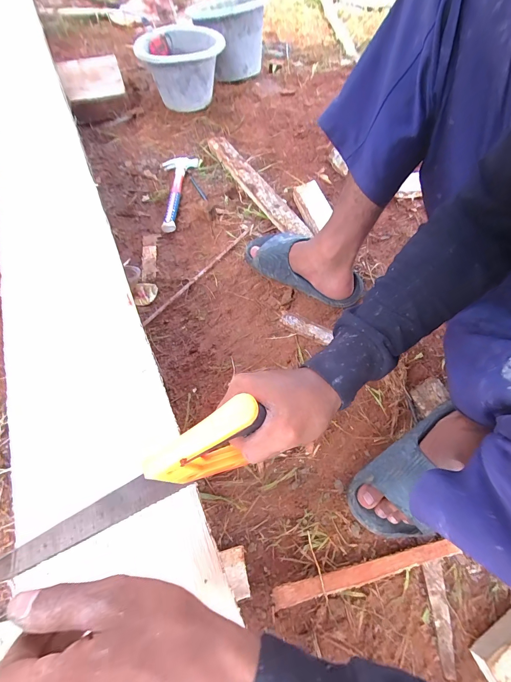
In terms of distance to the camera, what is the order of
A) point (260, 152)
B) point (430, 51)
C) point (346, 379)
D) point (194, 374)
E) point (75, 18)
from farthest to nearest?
point (75, 18) → point (260, 152) → point (194, 374) → point (430, 51) → point (346, 379)

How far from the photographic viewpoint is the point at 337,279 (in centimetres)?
57.2

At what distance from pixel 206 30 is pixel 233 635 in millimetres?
1481

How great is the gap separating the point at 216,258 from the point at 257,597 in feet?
2.044

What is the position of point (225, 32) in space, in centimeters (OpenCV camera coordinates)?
(-10.3, -105.7, 107.8)

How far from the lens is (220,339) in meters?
0.609

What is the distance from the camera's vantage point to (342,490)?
0.480 metres

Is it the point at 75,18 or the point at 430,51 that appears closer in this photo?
the point at 430,51

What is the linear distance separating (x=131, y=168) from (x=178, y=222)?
0.880ft

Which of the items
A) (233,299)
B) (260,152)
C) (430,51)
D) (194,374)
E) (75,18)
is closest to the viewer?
(430,51)

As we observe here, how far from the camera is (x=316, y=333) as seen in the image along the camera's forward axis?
1.966 ft

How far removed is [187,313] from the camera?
64.9 cm

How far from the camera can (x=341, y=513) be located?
46.3cm

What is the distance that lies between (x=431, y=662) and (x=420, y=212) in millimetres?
795

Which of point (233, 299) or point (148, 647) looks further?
point (233, 299)

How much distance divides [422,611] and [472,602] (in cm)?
7.2

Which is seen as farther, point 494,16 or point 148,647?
point 494,16

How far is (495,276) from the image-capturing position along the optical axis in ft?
1.002

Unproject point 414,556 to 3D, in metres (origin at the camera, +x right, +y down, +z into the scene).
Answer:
(0.218, 0.295, 0.431)

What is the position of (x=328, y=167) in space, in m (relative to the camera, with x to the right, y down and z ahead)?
(0.206, -0.483, 0.879)

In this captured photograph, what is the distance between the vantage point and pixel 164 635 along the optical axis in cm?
17.2

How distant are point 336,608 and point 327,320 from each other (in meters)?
0.440

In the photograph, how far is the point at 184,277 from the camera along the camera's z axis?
2.325 ft
